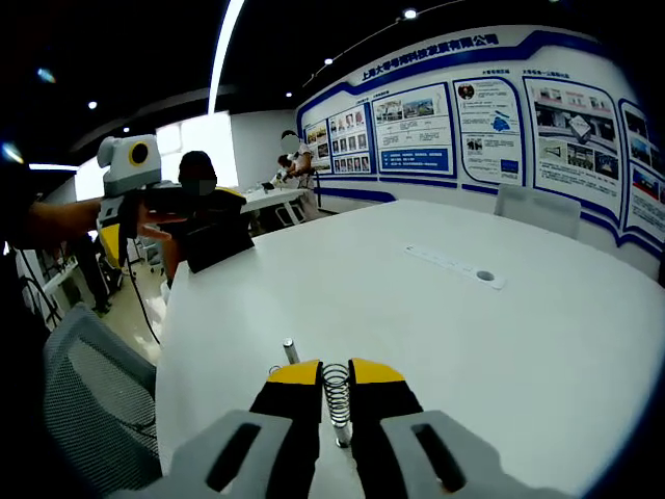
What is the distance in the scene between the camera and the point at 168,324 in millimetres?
325

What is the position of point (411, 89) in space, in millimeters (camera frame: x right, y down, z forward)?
(858, -1904, 1846)

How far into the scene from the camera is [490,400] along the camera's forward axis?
0.492ft

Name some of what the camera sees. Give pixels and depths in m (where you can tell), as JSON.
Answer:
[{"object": "spring", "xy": [335, 390]}, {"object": "wall panels", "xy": [436, 129], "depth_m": 1.849}]

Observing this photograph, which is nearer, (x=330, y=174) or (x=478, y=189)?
(x=478, y=189)

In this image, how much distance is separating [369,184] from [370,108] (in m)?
1.143

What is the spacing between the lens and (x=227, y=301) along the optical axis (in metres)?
0.393

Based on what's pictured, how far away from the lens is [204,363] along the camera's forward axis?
0.801 feet

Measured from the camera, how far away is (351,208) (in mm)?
3679

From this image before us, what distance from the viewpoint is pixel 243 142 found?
3906 millimetres

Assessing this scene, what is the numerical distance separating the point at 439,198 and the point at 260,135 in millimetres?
3902

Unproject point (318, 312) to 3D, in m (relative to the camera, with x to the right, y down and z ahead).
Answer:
(-0.029, 0.088, 0.343)

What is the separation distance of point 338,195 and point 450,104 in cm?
261.2

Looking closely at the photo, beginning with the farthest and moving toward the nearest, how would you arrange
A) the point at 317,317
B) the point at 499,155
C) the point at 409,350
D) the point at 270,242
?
the point at 499,155 > the point at 270,242 > the point at 317,317 > the point at 409,350

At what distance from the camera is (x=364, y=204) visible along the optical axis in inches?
131.97

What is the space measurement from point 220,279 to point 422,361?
0.476m

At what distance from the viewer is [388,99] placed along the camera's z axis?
7.159 ft

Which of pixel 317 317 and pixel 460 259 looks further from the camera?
pixel 460 259
